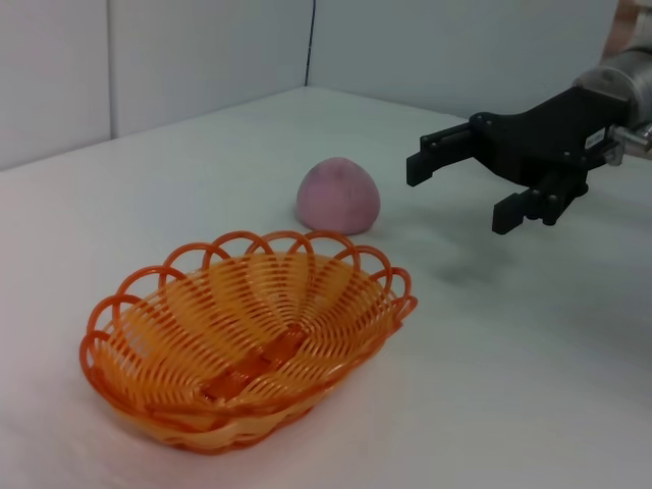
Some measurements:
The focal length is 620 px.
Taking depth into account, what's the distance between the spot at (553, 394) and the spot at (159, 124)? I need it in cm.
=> about 44.4 centimeters
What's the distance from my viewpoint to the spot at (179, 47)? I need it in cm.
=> about 59.2 centimeters
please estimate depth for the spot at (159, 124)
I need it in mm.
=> about 603 millimeters
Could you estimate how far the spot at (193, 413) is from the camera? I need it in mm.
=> about 213 millimeters
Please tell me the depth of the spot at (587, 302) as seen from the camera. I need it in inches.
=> about 15.4 inches
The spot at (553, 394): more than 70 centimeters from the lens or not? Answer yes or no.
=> no
